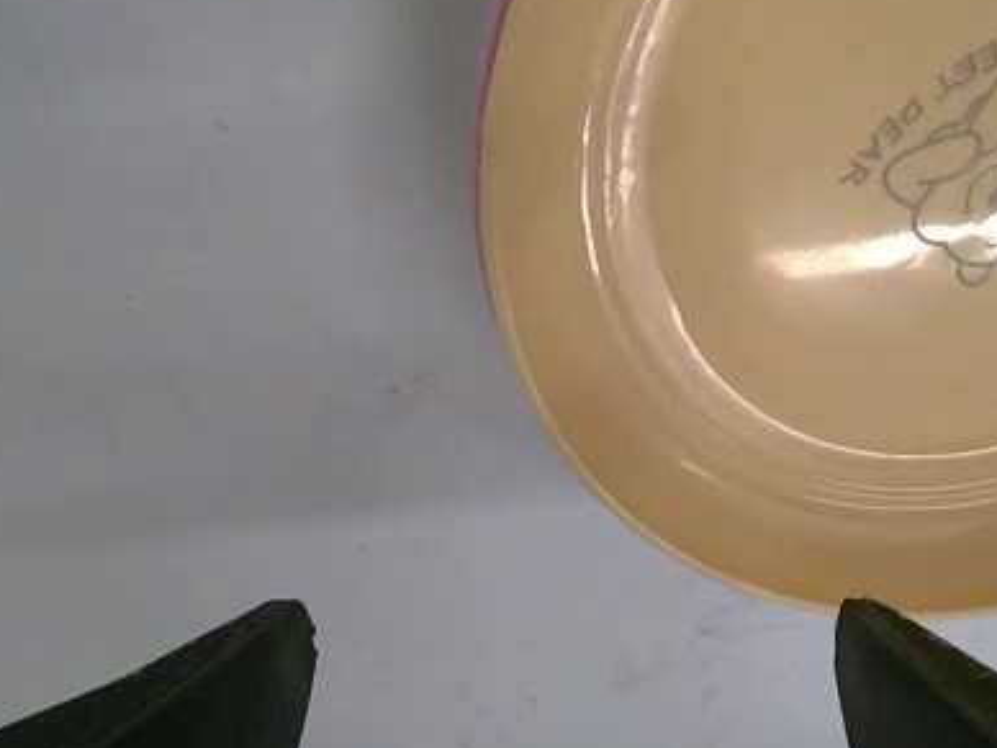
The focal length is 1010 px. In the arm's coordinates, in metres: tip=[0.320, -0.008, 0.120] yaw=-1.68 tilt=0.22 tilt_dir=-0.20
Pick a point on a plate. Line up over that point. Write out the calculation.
Plate: pixel (949, 232)
Where the gripper would land: (569, 403)
Error right in the image ≈ 0.080 m
Error up in the image ≈ 0.020 m
Image right, in the arm's axes = (cos(yaw), sin(yaw)) = (cos(-1.68), sin(-1.68)) = (-0.109, -0.994)
Image up, in the arm's axes = (-sin(yaw), cos(yaw)) = (0.994, -0.109)
Move = error right · image right + error up · image up = 0.080 · (-0.109, -0.994) + 0.020 · (0.994, -0.109) = (0.011, -0.082) m
Target = tip + move = (0.320, -0.008) + (0.011, -0.082) = (0.331, -0.090) m
Length of the move = √(0.011² + (-0.082)²) = 0.083 m
Lined up to begin with (within 0.02 m)? 0.083 ≥ 0.02, so no
